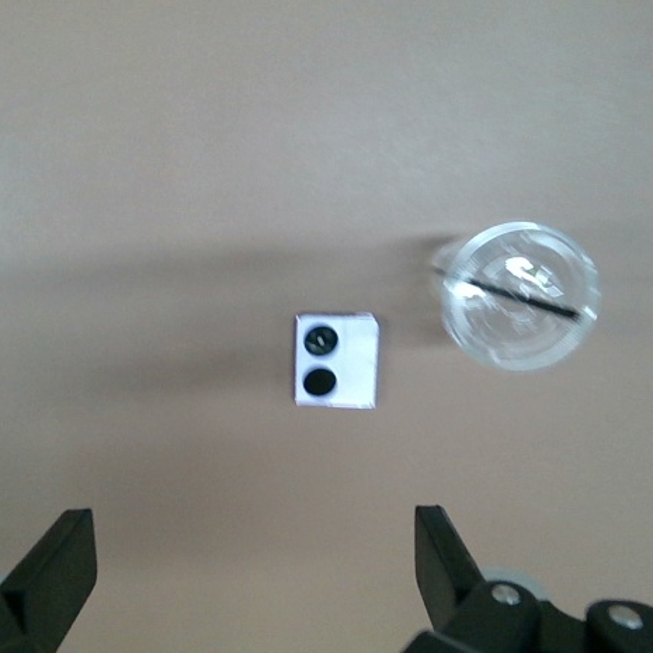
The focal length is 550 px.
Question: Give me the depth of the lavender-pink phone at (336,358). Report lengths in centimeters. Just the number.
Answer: 50.1

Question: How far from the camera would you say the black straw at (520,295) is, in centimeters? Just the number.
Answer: 34.9

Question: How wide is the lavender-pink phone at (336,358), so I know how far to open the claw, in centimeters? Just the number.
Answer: 7.8

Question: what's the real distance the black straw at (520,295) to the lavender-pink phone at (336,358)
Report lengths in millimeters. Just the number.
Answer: 193

